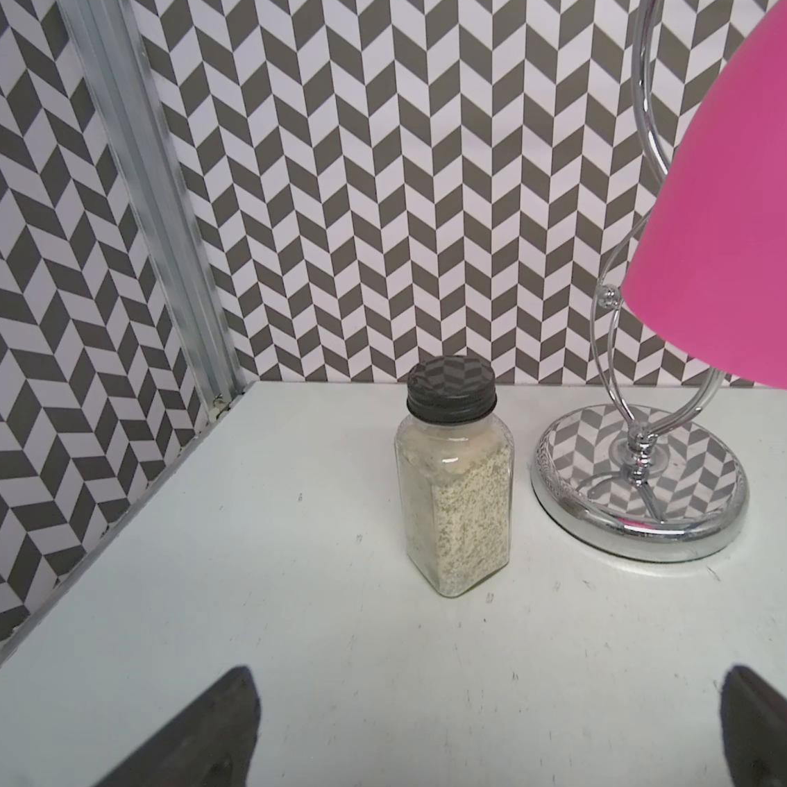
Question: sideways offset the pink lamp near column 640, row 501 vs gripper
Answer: 112 mm right

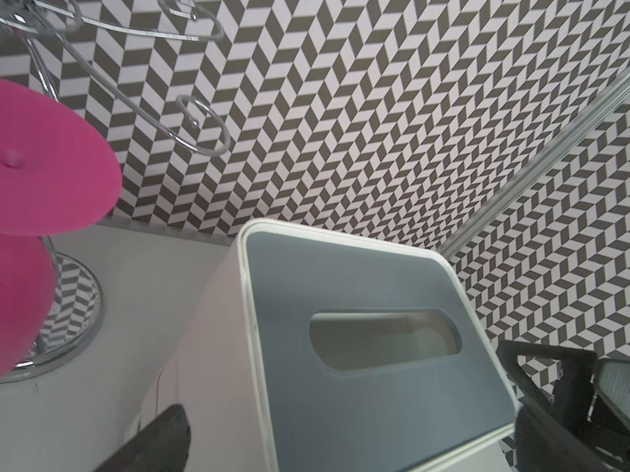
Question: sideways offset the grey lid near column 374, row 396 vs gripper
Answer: 20 mm right

